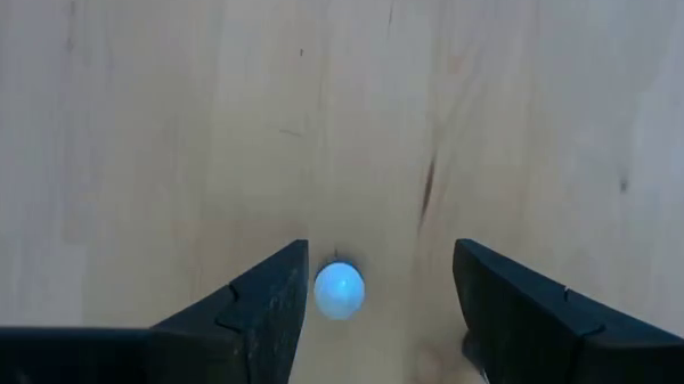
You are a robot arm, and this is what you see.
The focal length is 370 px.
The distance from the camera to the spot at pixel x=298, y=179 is 16 cm.
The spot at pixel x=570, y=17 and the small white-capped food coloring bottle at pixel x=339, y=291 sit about 16 cm from each other.
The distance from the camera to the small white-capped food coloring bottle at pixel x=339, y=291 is 14 cm.
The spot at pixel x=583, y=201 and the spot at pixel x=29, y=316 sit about 23 cm from each other.
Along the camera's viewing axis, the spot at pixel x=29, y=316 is 14 cm out.
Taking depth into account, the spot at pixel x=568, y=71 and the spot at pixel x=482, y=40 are 4 cm apart.
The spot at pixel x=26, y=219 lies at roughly 15 cm from the camera.
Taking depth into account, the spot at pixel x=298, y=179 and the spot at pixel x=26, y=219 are 11 cm apart.
